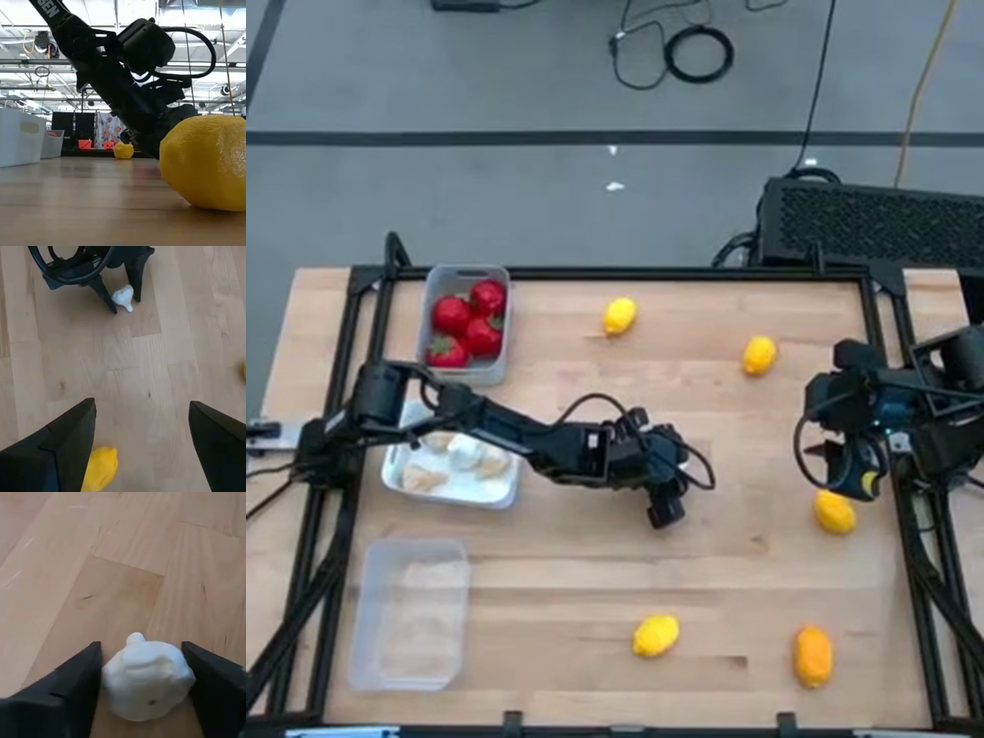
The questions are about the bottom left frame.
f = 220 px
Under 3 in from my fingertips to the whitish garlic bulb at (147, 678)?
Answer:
Yes.
